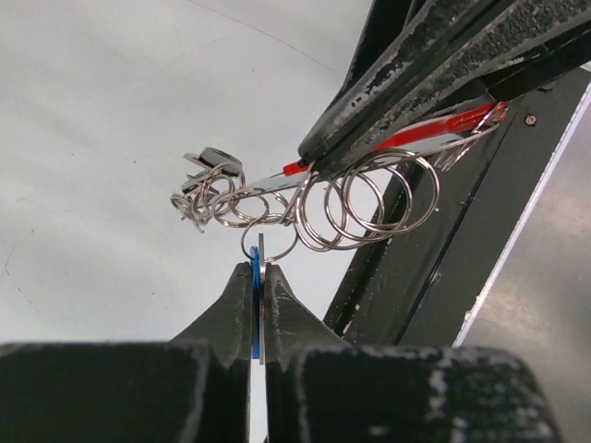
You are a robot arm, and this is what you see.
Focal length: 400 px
depth difference (the spot at pixel [397, 259] farther than the red strap at [435, 127]) ... 0.303 meters
depth difference (the blue tag at [254, 295] farther than the spot at pixel [452, 57]) ... 0.021 meters
depth difference (the spot at pixel [456, 237] farther than the spot at pixel [106, 75]) ... 0.076 meters
depth difference (the spot at pixel [476, 211] farther than the spot at pixel [154, 94]) ... 0.066 meters
